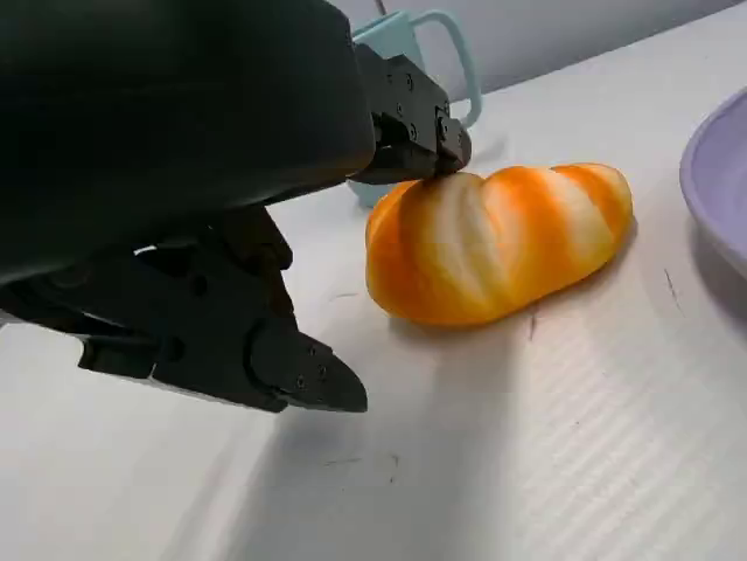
What's the actual width across the orange-and-white striped bread (inches)? Digits only.
2.0

What's your best estimate of how long the orange-and-white striped bread is (inches)? Digits only.
3.7

Please compare the orange-and-white striped bread and the mug and say which is nearer to the camera.
orange-and-white striped bread

